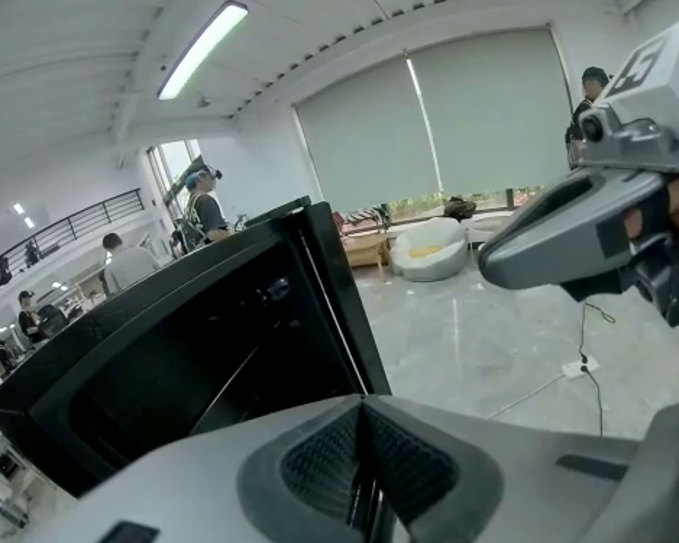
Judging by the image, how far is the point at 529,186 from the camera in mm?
2058

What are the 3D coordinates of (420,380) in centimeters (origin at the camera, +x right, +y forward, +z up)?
(46.6, 111.9, -62.6)

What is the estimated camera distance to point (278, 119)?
297.3cm

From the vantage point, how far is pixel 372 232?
323.4 centimetres

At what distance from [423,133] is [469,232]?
1.372 m

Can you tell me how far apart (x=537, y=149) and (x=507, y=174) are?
0.484 meters

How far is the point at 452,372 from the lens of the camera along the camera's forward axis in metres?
1.079

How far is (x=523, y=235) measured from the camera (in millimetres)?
96

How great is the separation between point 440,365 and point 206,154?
16.933ft

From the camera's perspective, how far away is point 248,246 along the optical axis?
0.246 meters

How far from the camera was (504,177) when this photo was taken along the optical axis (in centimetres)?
216.9

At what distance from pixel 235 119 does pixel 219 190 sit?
1438 mm

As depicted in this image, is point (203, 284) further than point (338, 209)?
No

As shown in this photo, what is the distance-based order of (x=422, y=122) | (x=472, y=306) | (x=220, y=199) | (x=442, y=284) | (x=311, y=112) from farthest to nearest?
(x=220, y=199), (x=311, y=112), (x=422, y=122), (x=442, y=284), (x=472, y=306)

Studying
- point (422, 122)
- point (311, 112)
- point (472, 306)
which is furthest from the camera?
point (311, 112)

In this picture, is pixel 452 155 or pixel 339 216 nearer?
pixel 452 155

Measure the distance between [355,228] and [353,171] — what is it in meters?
0.832

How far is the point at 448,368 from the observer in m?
1.119

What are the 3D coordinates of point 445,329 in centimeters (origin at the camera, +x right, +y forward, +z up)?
(76.2, 143.5, -41.2)

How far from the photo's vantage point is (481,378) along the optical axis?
3.177 feet

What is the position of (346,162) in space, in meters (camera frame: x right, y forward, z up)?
(0.090, 2.997, 1.562)

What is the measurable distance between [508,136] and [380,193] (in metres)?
1.798
